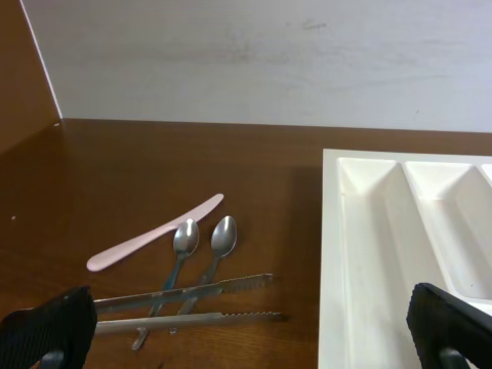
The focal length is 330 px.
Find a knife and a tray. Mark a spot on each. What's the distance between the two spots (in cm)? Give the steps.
Knife: pixel (104, 259), depth: about 34.5 cm
Tray: pixel (456, 221), depth: about 37.9 cm
Gap in the image plane: about 39.0 cm
Depth gap = 37.9 - 34.5 = 3.4 cm
Distance = sqrt(gap in the image plane^2 + depth gap^2) = sqrt(39.0^2 + 3.4^2) = 39.1 cm
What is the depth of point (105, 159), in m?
0.539
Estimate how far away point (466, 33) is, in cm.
48.9
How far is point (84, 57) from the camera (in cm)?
62.1
